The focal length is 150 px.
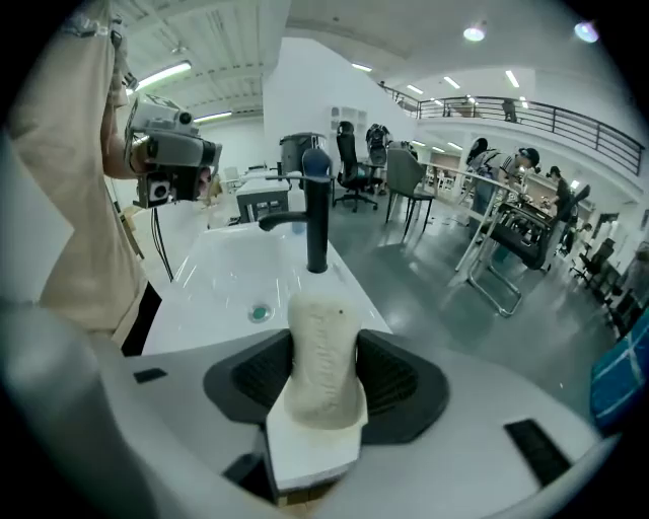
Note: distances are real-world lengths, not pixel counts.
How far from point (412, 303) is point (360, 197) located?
1918mm

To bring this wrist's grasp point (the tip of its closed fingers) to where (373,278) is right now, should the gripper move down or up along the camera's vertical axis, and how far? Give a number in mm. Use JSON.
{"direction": "down", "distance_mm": 107}

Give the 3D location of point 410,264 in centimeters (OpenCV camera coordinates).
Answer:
(70.8, 7.1, 115.4)

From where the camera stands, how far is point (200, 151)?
0.103 metres

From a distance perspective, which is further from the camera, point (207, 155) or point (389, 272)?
point (389, 272)

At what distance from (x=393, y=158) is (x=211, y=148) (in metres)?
1.584

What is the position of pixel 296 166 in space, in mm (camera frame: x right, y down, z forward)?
(-433, -1406, 2197)

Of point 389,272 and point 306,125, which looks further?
point 306,125

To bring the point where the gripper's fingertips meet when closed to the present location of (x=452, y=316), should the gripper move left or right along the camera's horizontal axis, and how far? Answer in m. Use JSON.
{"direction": "right", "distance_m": 0.794}

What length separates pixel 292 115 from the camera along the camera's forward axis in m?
2.299

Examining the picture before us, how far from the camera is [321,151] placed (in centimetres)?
212.5

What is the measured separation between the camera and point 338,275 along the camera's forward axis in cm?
30.6

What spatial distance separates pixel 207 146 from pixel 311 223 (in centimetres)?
18.3

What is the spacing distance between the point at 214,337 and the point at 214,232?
362mm

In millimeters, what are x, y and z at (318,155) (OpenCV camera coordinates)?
(-78, -1539, 2102)

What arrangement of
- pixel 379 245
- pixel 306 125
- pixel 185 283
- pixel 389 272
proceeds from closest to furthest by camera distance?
1. pixel 185 283
2. pixel 389 272
3. pixel 379 245
4. pixel 306 125

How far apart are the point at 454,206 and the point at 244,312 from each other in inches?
70.83

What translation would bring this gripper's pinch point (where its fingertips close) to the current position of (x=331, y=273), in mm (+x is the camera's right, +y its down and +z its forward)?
(22, -16, 205)

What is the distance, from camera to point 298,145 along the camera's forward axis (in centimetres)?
200.5

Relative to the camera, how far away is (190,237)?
1787mm

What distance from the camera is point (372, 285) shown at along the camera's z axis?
980mm

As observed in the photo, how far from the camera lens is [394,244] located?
139.9 cm

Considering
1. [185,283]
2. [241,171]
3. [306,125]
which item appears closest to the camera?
[185,283]

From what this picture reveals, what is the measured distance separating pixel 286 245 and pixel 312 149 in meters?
2.321

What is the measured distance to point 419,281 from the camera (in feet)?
3.252

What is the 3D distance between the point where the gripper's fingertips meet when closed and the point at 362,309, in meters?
0.150
